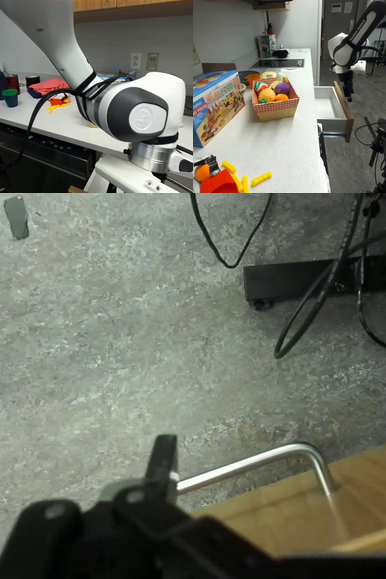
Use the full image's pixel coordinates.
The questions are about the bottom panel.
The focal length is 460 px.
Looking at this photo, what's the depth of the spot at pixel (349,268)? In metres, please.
0.912 meters

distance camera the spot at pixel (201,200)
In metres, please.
1.010 meters

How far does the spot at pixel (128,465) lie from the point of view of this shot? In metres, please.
1.011 meters

